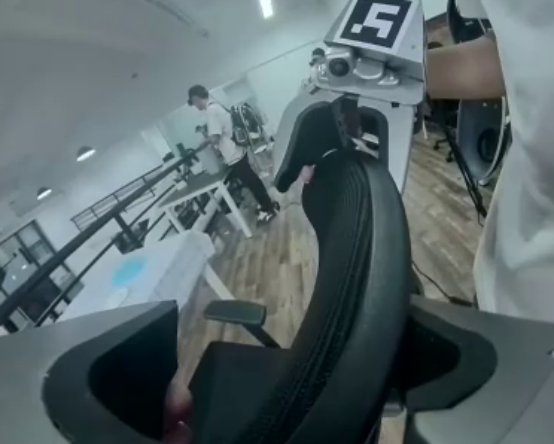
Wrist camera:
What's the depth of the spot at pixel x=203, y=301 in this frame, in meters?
1.888 m
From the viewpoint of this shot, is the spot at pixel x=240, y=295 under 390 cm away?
yes
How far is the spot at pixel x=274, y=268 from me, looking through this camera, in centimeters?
184.9 cm
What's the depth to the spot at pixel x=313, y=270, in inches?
65.4 in
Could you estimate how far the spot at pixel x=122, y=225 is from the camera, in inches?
72.0 in
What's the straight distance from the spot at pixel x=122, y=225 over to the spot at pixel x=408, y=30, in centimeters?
228.7 cm
